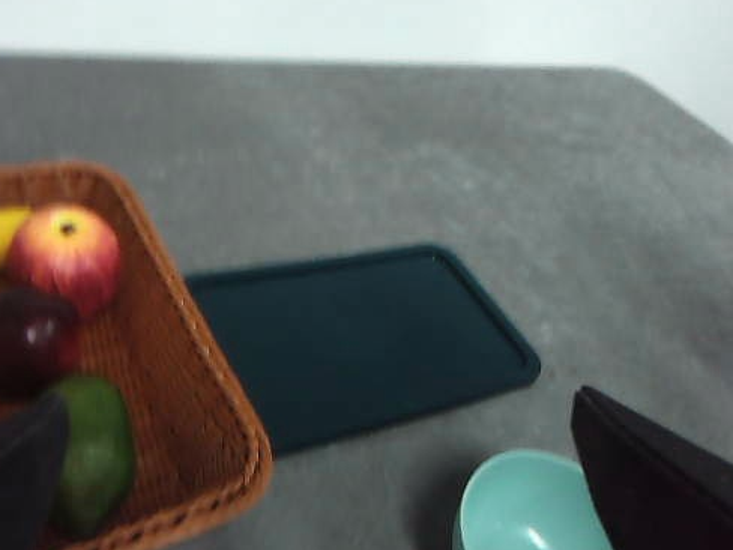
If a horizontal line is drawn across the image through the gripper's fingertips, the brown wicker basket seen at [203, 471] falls below it.
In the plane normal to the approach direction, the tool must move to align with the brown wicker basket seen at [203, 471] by 2.7 inches left and 7.2 inches down.
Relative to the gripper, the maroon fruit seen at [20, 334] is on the left.
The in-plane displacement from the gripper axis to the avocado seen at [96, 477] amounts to 4.4 inches left and 6.0 inches down.
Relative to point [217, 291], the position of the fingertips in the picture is lower.
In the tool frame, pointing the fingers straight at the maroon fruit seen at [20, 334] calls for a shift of 6.6 inches left and 4.1 inches down.
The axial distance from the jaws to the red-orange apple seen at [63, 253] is 11.1 inches.
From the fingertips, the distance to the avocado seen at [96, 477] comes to 10.0 inches.
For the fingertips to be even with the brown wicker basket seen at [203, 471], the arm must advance 8.3 inches.
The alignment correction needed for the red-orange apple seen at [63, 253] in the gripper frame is 6.2 inches left and 3.1 inches down.
